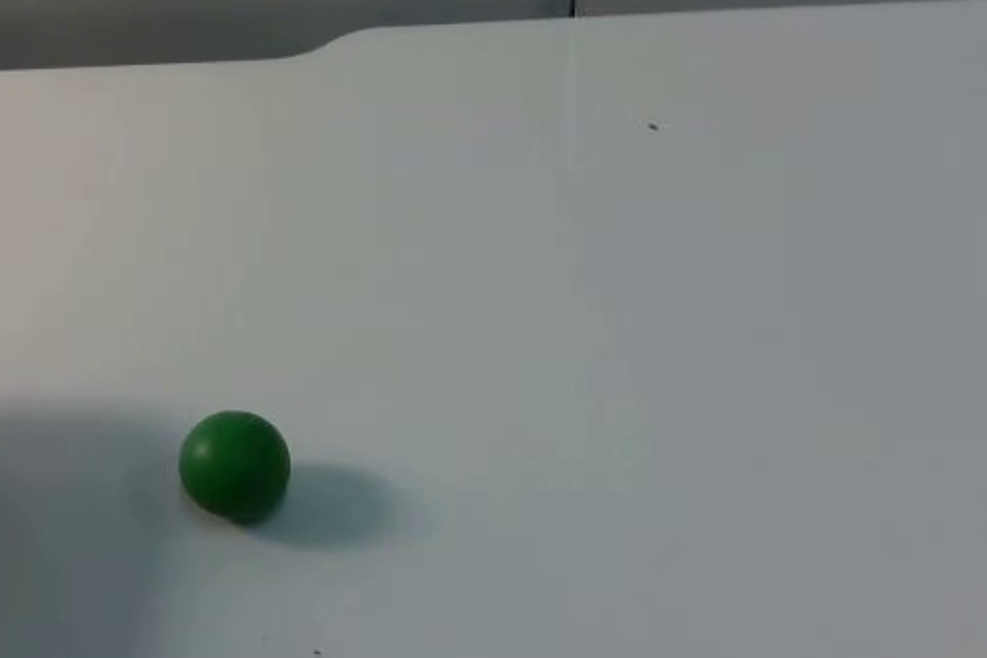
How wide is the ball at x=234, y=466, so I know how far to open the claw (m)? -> 0.043 m
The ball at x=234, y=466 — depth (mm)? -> 475 mm
